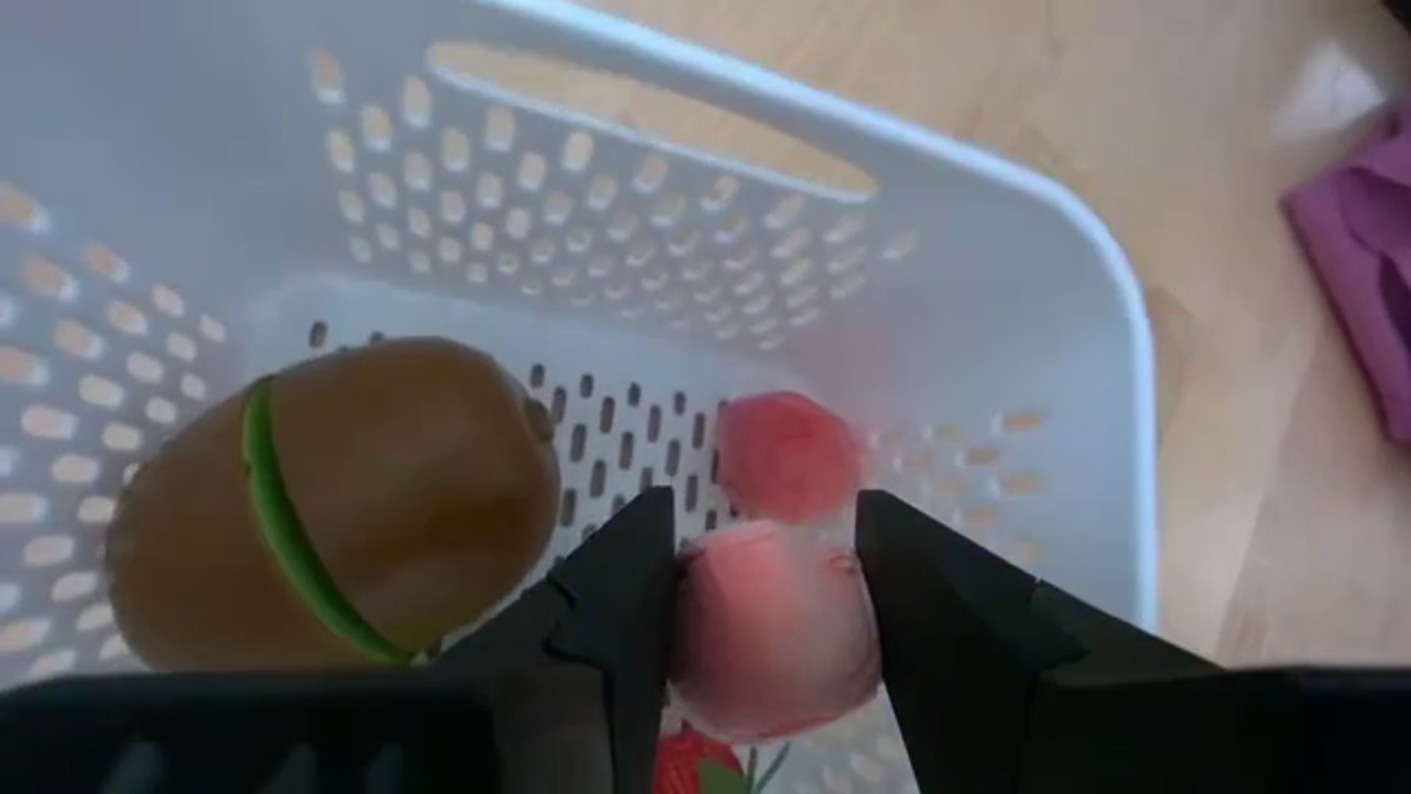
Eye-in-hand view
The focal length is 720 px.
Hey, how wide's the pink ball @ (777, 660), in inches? ~1.0in
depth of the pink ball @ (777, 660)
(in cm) ~8.4cm
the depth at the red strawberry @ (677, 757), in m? ~0.138m
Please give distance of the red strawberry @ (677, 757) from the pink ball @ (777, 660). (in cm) ~6.8cm
